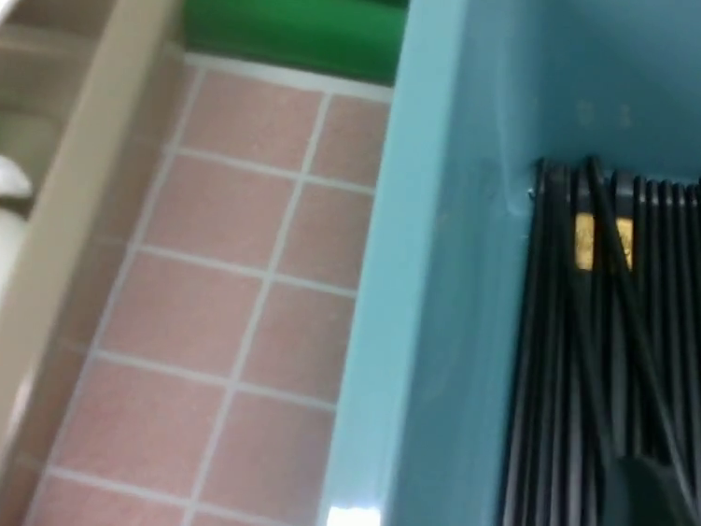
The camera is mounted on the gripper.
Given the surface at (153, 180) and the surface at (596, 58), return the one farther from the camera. surface at (153, 180)
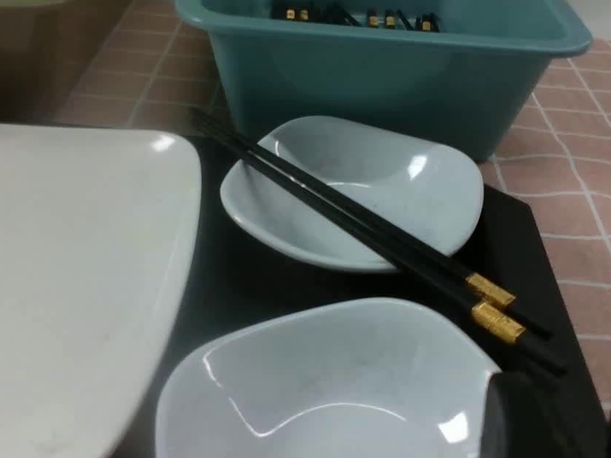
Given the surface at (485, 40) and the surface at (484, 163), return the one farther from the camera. surface at (484, 163)
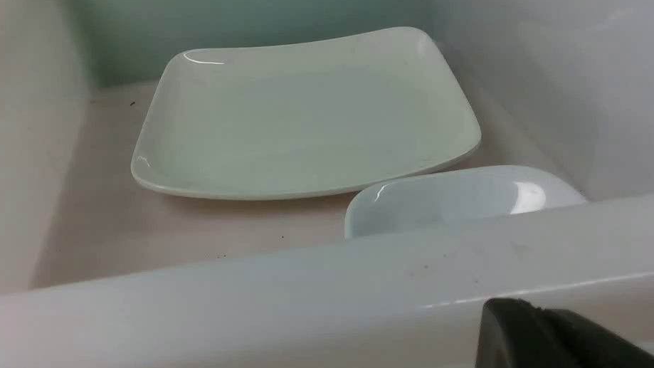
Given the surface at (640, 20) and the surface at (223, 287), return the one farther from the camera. surface at (640, 20)
